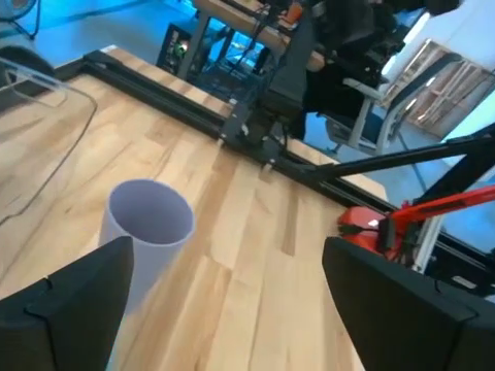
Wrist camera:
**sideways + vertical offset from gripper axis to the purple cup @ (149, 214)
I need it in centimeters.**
6.5 centimetres to the left; 7.9 centimetres down

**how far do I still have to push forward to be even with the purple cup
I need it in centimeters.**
approx. 19.9 centimetres

